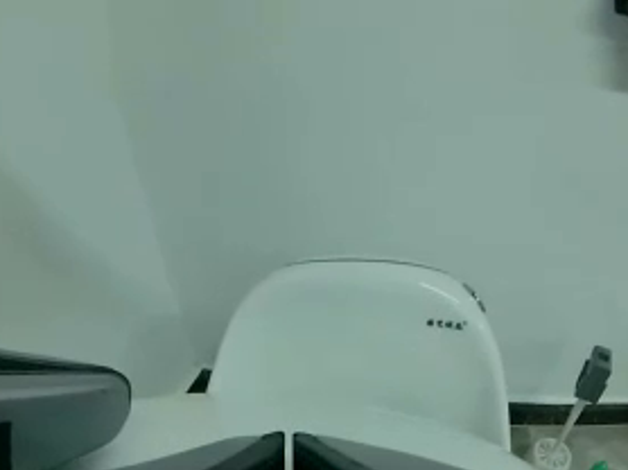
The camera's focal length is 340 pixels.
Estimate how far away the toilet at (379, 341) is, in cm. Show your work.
Actual size: about 36.6 cm
Edge pixels: (233, 315), (499, 363)
Size in pixels = sqrt((499 - 233)^2 + (363 - 315)^2) = 270 px
Depth = focal length * actual size / size in pixels = 340 * 36.6 / 270 = 46.1 cm
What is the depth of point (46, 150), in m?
0.542
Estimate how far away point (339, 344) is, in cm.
45.6
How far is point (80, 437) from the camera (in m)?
0.092
